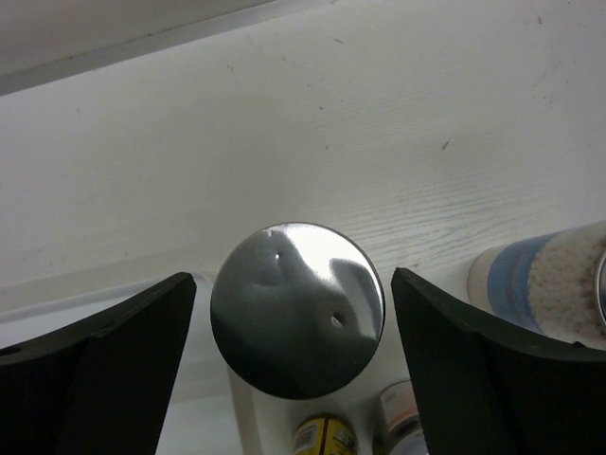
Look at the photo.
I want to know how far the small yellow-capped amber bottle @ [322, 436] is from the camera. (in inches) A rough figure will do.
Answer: about 8 in
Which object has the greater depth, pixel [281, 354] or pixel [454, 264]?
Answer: pixel [454, 264]
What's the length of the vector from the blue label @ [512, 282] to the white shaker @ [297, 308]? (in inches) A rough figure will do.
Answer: about 5 in
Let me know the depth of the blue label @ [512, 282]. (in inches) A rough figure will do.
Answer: about 7 in
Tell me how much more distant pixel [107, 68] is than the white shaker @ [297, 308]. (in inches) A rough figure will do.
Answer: about 8 in
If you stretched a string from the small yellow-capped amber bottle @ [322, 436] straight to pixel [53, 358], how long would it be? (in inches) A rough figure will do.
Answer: about 7 in
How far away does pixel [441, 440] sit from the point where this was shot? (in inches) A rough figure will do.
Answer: about 4 in
